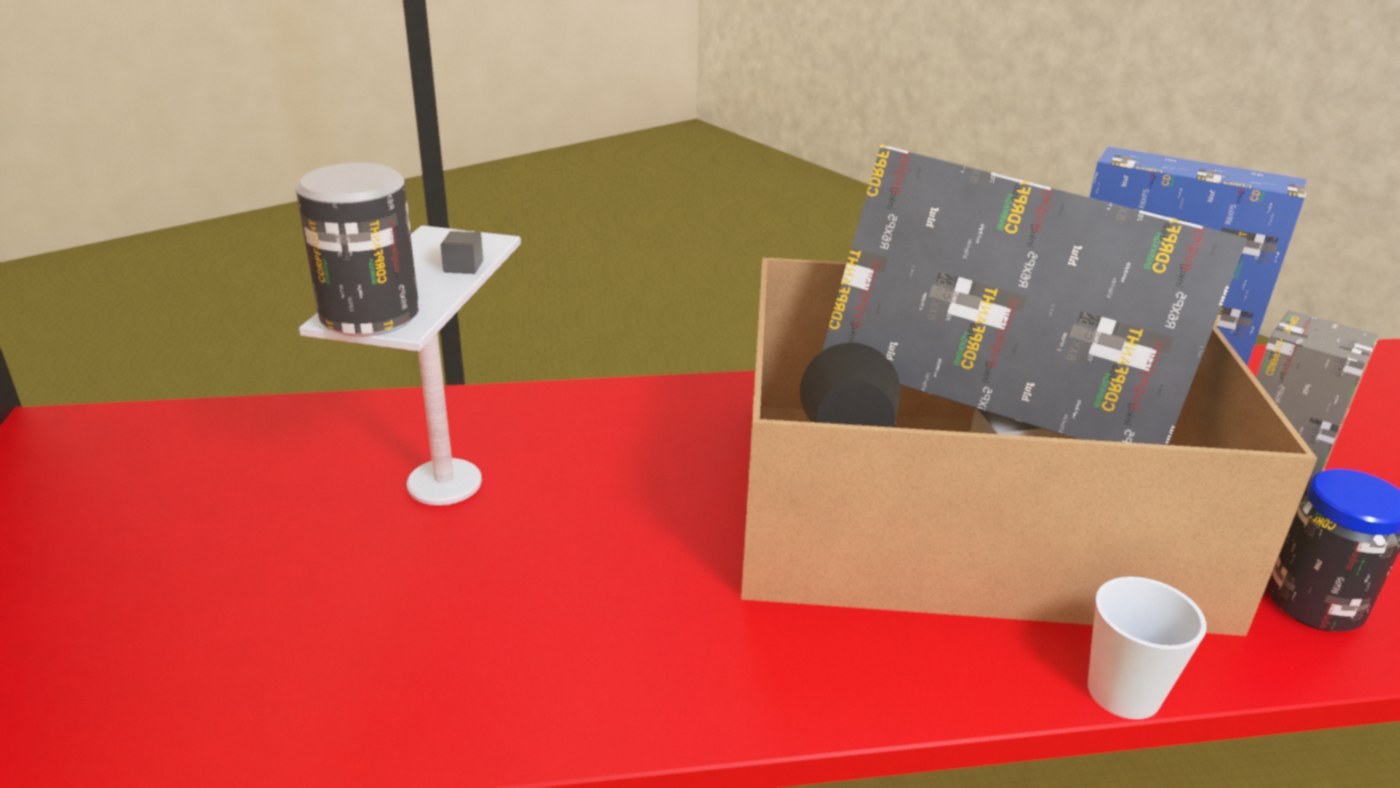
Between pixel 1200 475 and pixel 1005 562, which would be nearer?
pixel 1200 475

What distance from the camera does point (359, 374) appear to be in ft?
9.46

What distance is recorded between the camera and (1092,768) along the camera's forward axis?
1.80 metres

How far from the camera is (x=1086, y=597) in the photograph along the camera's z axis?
2.688 feet

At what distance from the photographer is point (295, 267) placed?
347.1 centimetres

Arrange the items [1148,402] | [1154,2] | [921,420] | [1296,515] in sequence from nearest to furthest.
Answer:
[1296,515] → [1148,402] → [921,420] → [1154,2]

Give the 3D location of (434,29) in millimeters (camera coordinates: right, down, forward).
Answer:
(-1030, -1414, 4053)

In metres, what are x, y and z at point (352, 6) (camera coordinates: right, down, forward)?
(-1.270, -1.417, 3.819)

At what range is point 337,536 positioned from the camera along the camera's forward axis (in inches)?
35.47

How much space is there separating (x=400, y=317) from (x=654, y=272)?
2.77 m

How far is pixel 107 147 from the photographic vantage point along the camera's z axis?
3.50 metres

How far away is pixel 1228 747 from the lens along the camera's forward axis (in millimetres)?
1851

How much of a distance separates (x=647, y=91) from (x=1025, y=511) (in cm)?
433.2

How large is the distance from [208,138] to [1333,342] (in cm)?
373.7

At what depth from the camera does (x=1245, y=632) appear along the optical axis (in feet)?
2.71

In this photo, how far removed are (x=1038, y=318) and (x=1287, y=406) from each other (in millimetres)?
207

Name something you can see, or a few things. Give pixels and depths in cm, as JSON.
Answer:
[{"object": "box", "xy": [1032, 298], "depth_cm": 89.5}, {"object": "can", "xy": [359, 248], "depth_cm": 73.2}]

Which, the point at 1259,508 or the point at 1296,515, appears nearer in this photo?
the point at 1259,508
